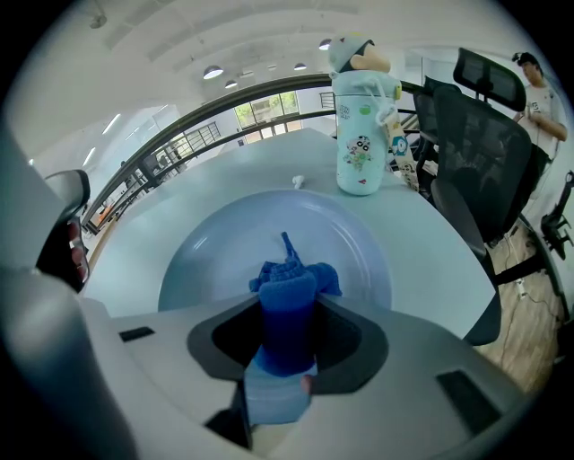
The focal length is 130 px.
bunched blue cloth in view: Yes.
the point at (387,172) to the point at (167,255) straight line (cm): 47.0
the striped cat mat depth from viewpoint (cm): Striped cat mat not found.
